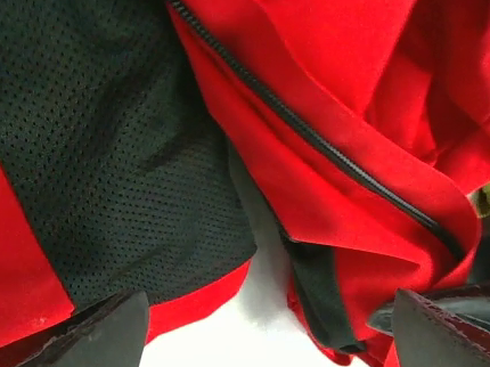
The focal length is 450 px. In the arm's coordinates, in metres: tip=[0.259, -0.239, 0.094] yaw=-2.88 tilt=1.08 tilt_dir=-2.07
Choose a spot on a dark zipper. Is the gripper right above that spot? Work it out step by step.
Dark zipper: pixel (258, 87)
Spot straight below the gripper: (157, 272)
Offset right in the image ≈ 0.002 m
Offset up in the image ≈ 0.069 m
Image right, in the arm's axes = (cos(yaw), sin(yaw)) = (cos(-2.88), sin(-2.88)) = (-0.966, -0.259)
Image up, in the arm's axes = (-sin(yaw), cos(yaw)) = (0.259, -0.966)
Move = offset right × image right + offset up × image up = 0.002 × (-0.966, -0.259) + 0.069 × (0.259, -0.966) = (0.016, -0.067) m
New position = tip + move = (0.259, -0.239) + (0.016, -0.067) = (0.275, -0.306) m
Distance to move = √(0.016² + (-0.067)²) = 0.069 m
Lined up (within 0.02 m)? 0.069 ≥ 0.02, so no
